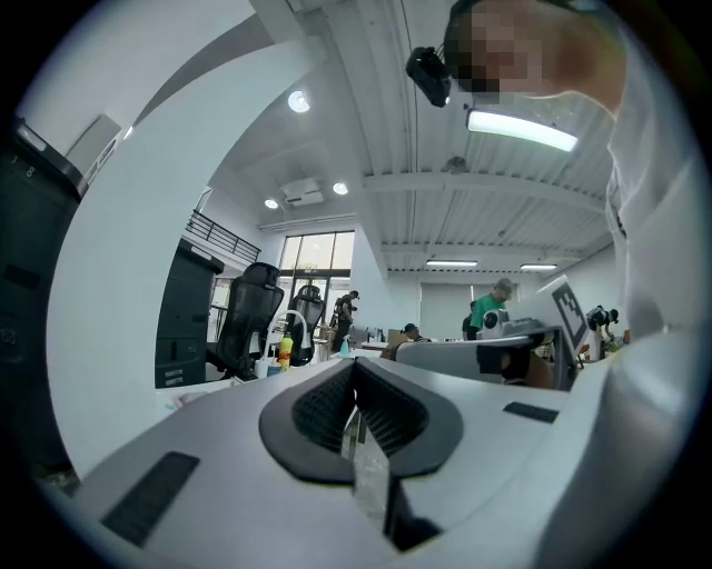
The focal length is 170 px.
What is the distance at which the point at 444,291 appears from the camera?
4.942 metres

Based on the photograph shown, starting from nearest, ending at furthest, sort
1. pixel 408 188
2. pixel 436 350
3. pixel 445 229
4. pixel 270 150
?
pixel 436 350, pixel 408 188, pixel 445 229, pixel 270 150

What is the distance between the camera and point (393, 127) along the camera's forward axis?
4.165 ft

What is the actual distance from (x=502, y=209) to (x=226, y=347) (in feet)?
12.066

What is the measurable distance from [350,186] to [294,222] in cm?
462.7

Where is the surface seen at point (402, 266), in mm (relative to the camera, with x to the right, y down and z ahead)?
(1414, -387, 4731)

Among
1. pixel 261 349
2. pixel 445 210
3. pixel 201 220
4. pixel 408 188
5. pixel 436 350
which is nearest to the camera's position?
pixel 436 350

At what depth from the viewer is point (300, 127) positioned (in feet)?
9.345

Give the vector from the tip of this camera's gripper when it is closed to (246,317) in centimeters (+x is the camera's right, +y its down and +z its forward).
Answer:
(-75.8, 21.3, 93.7)

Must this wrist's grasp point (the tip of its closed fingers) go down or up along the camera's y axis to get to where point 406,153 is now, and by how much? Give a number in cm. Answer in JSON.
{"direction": "up", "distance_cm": 144.0}

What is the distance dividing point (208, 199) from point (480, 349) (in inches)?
261.27

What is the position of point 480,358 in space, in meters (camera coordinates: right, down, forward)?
(0.077, 0.048, 0.082)

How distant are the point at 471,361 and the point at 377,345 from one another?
9.068 ft

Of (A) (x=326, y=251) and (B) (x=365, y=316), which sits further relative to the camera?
(A) (x=326, y=251)

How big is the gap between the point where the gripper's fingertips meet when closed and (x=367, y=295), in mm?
5057

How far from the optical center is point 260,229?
20.791ft

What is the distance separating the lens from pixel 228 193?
4.481 meters

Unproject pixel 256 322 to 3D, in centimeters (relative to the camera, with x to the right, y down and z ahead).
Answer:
(-71.7, 32.3, 112.2)

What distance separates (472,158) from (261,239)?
7.249m

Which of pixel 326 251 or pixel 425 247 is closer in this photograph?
pixel 425 247

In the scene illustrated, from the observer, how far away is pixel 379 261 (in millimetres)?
4113

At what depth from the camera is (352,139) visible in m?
1.333

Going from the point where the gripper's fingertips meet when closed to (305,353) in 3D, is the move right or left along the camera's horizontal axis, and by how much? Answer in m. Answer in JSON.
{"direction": "left", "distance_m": 0.482}

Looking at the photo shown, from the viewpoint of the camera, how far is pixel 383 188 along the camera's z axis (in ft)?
6.081

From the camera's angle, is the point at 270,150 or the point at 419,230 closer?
the point at 419,230

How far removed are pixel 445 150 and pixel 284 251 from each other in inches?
246.83

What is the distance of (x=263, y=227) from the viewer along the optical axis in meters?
6.179
